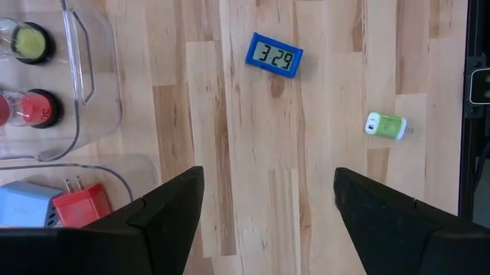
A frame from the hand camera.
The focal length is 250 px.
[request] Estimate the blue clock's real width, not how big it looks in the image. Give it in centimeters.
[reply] 3.6cm
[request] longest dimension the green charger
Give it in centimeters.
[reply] 6.3cm
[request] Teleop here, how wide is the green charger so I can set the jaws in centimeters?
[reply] 2.8cm
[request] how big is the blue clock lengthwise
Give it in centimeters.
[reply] 6.3cm
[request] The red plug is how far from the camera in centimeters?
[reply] 28.1cm
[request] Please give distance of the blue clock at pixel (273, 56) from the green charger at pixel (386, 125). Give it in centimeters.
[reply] 15.9cm
